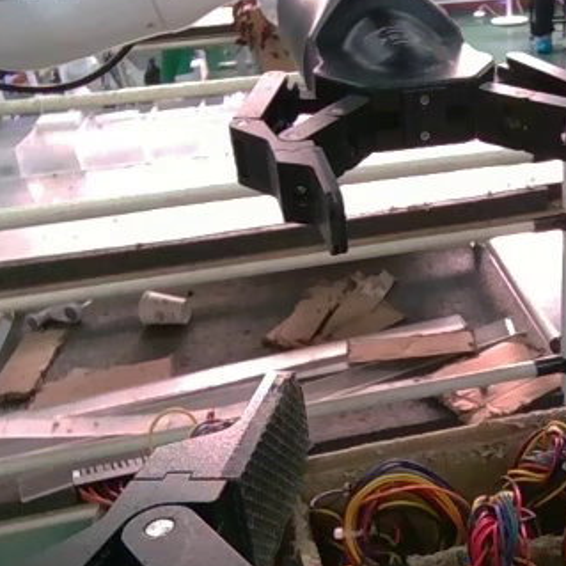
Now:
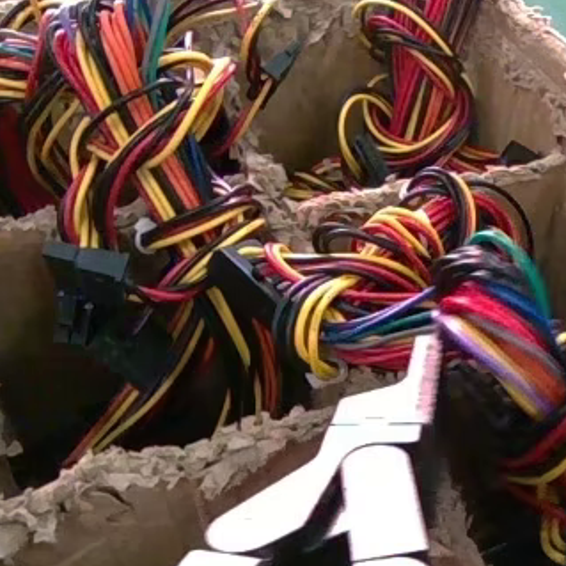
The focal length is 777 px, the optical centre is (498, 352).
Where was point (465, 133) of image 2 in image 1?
out of view
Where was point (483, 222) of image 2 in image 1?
out of view
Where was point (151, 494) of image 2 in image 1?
out of view
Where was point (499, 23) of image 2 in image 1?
out of view
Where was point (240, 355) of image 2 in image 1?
out of view
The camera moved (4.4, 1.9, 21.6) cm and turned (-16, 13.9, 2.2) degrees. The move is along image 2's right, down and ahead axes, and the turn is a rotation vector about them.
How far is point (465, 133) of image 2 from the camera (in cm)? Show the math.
In image 1: out of view, so can't triangulate
Depth: about 28.6 cm
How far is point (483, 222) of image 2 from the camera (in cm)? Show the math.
In image 1: out of view, so can't triangulate
Depth: about 22.5 cm
